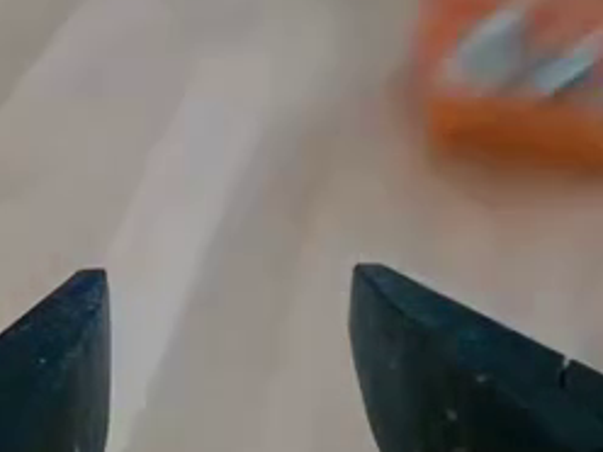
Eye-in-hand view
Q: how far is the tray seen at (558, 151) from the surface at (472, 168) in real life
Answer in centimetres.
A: 5.1 centimetres
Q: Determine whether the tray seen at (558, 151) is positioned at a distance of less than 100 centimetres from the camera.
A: yes
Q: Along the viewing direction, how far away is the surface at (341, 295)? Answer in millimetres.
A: 396 millimetres
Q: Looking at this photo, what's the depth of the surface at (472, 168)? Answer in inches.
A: 18.6 inches
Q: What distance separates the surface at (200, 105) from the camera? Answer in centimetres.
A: 45.9 centimetres
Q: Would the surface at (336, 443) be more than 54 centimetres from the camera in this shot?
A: no
